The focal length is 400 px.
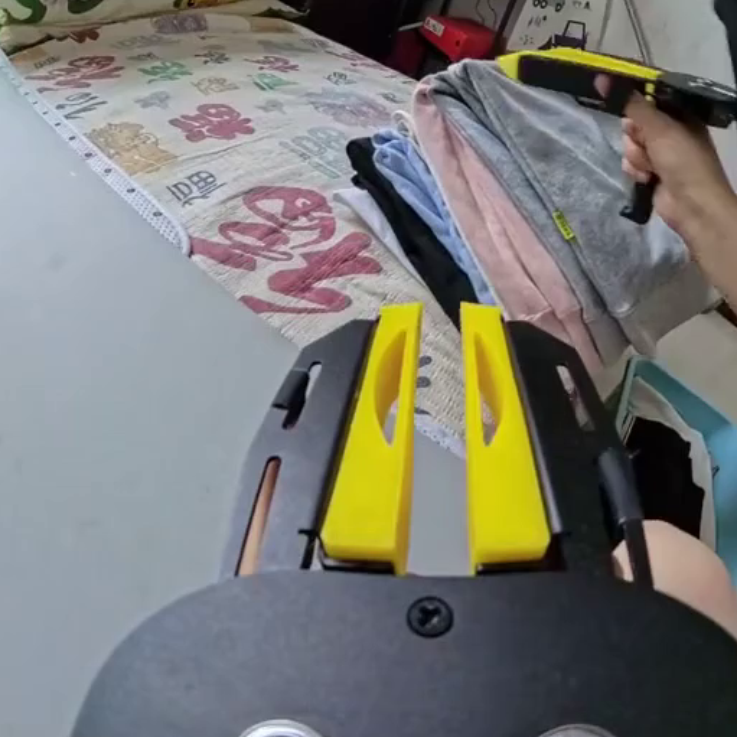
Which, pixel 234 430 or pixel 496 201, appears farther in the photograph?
pixel 496 201

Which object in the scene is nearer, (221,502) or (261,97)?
(221,502)

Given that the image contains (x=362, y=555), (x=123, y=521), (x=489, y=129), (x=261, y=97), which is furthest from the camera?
(x=261, y=97)

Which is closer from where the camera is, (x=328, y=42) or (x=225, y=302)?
(x=225, y=302)

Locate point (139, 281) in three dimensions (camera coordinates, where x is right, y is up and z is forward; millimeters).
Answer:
(-265, 87, 423)

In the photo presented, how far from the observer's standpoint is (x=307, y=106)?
0.80 m

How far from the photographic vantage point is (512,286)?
0.48 m

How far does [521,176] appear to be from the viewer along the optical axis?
43.6cm

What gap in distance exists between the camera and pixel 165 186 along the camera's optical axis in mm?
527

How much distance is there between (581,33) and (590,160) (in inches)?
77.61

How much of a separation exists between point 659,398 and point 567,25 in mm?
1918

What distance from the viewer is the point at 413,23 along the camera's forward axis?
1.73m

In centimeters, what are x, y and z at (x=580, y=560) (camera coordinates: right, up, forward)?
(3.4, -3.4, 6.0)

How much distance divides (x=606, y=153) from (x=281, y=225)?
45.6cm

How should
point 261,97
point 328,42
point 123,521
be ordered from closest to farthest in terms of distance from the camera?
point 123,521 < point 261,97 < point 328,42

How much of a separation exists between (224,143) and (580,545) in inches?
30.64

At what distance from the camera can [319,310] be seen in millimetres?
485

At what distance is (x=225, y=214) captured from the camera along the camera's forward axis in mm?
528

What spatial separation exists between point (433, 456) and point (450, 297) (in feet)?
0.78

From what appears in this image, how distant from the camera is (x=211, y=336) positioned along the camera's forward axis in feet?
1.35

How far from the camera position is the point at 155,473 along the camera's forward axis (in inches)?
13.00

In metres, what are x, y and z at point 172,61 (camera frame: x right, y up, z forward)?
(-0.549, 0.746, 0.793)

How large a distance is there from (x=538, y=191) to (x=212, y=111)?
668mm
